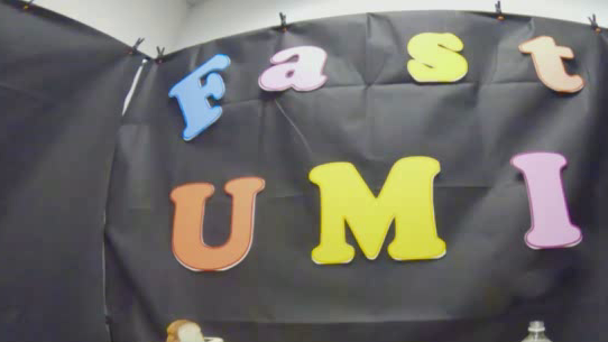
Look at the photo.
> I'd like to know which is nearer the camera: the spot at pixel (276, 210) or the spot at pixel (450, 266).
spot at pixel (450, 266)
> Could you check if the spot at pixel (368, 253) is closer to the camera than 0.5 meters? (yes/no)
no
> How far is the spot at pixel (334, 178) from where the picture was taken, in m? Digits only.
1.012
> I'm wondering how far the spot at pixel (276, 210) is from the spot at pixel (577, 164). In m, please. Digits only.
0.871
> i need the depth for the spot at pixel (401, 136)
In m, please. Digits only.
1.018
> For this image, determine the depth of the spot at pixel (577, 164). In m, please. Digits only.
0.815
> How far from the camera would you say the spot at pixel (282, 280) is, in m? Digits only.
0.932
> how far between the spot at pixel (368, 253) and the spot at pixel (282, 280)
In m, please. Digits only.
0.249
